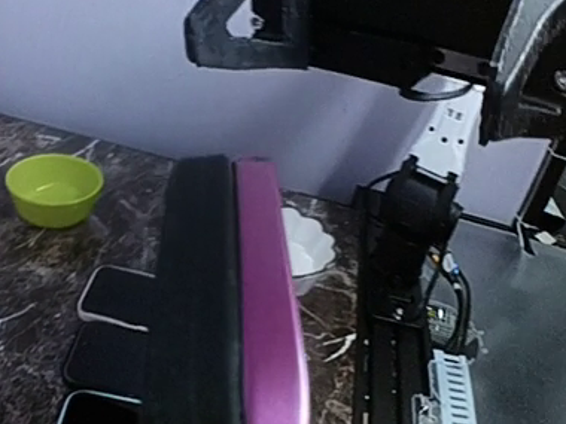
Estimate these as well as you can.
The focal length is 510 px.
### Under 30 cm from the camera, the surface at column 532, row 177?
nope

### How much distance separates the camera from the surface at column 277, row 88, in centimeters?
75.0 cm

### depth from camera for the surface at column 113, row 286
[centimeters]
47.5 cm

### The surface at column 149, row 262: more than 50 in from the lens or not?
nope

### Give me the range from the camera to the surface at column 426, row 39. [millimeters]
183 mm

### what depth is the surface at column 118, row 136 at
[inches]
32.5 in

